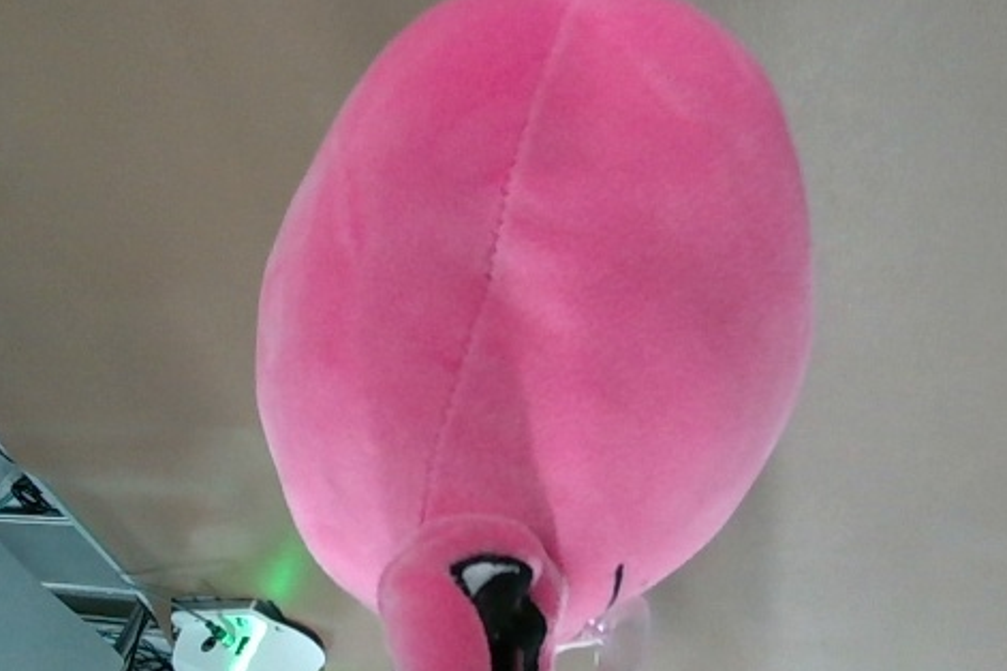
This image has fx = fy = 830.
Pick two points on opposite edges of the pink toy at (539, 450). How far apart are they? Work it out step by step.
Actual span ≈ 11.9 cm
Edges: (270, 262), (689, 555)
Span in pixels = √((689 - 270)² + (555 - 262)²) = 511 px
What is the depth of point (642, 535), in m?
0.176
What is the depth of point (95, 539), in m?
1.049
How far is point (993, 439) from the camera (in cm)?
61.5
